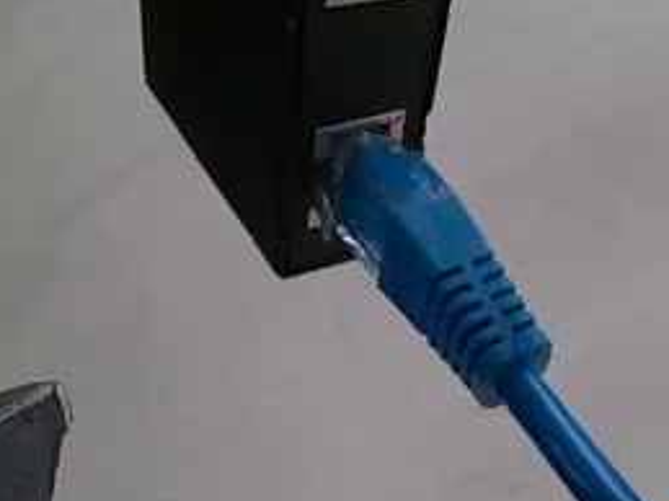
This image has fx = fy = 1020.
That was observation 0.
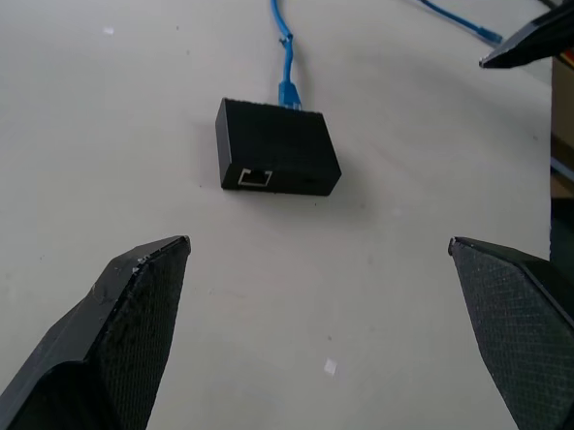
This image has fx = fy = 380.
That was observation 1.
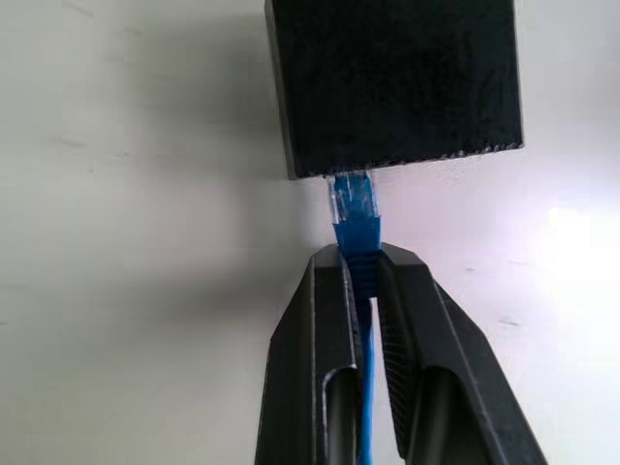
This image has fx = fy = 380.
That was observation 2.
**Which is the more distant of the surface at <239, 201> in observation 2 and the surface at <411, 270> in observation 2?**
I think the surface at <239, 201> in observation 2.

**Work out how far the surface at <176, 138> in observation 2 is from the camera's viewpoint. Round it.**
4 in or so.

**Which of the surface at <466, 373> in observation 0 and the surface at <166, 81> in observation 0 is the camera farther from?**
The surface at <166, 81> in observation 0, by depth.

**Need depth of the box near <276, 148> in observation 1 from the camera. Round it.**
That's 8 in.

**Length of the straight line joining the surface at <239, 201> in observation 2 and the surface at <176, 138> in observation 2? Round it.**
Close to 1 in.

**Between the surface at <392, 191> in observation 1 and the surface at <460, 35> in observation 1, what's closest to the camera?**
It's the surface at <392, 191> in observation 1.

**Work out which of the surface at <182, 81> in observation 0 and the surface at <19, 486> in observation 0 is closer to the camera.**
The surface at <19, 486> in observation 0, it seems.

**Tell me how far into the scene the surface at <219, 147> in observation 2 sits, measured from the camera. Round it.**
Approximately 4 in.

